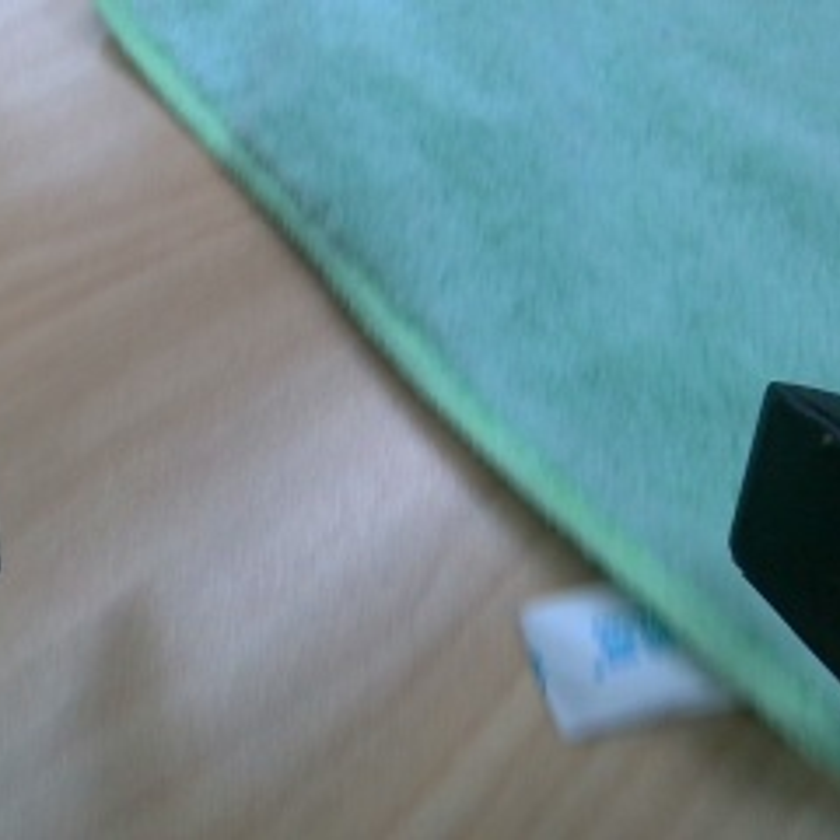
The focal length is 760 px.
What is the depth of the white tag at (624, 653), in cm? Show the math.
Physical size ≈ 2.1 cm
Endpoints: (611, 589), (640, 722)
Apparent size = √((640 − 611)² + (722 − 589)²) = 136 px
Depth = focal length × physical size / apparent size = 760 × 2.1 / 136 = 11.7 cm
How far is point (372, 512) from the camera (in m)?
0.136
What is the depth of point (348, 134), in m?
0.177
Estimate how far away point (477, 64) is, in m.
0.187
